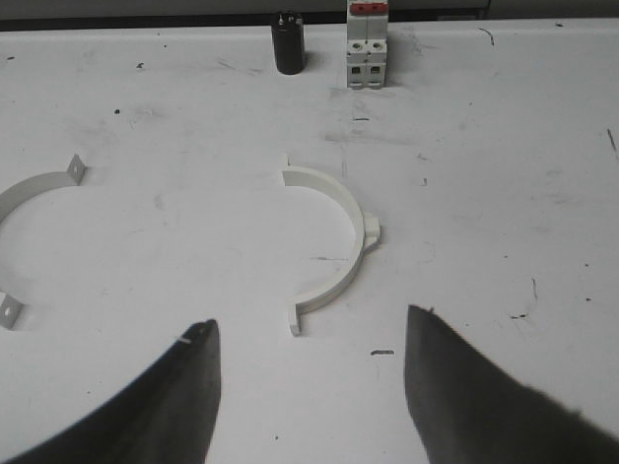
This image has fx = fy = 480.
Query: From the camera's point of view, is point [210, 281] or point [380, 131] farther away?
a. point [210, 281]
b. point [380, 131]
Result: b
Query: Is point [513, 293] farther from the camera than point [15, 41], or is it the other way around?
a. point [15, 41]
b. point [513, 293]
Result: a
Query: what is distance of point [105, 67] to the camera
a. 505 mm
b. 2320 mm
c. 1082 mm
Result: a
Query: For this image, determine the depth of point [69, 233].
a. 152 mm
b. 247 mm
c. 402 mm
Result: c
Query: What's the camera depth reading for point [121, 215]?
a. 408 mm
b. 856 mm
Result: a
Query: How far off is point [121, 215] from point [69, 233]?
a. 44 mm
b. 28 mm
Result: a
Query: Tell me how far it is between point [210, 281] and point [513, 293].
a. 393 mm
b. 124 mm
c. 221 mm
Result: c
